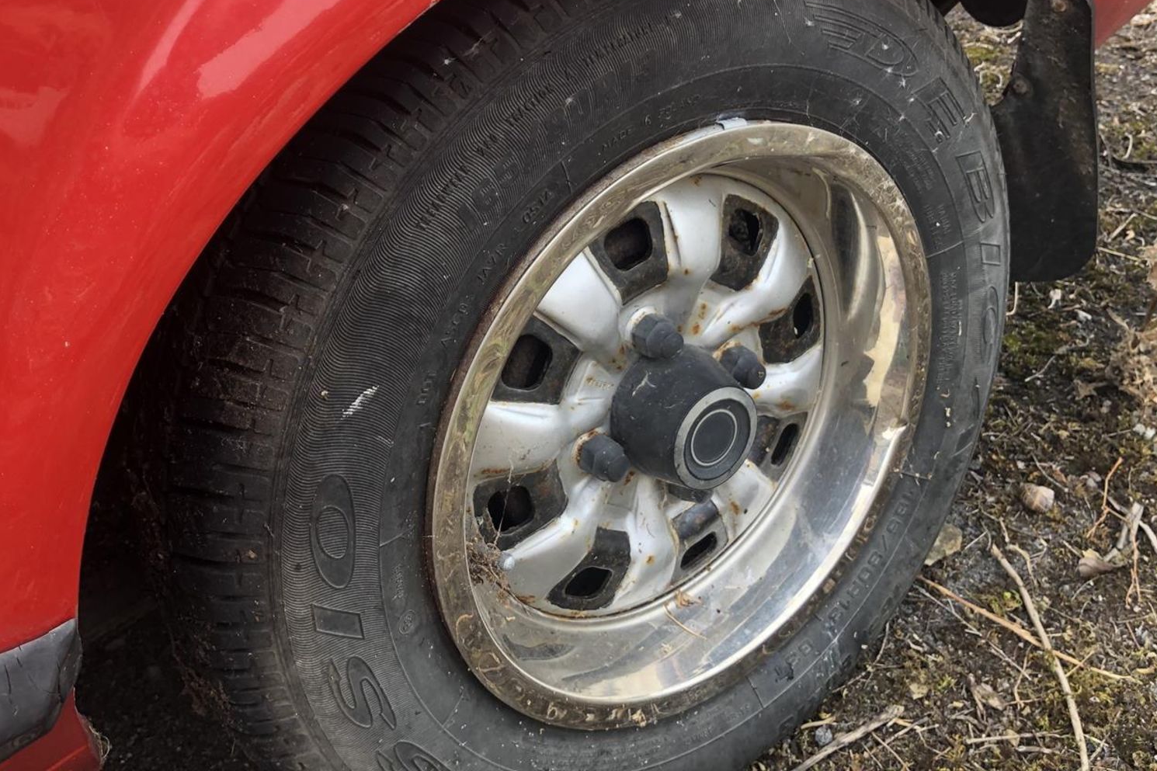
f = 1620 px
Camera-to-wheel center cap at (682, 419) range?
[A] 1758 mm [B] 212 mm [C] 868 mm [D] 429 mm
C
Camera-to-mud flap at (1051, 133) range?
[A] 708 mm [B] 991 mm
B
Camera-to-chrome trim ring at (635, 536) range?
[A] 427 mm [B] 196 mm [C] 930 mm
C
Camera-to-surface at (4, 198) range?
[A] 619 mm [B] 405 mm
A
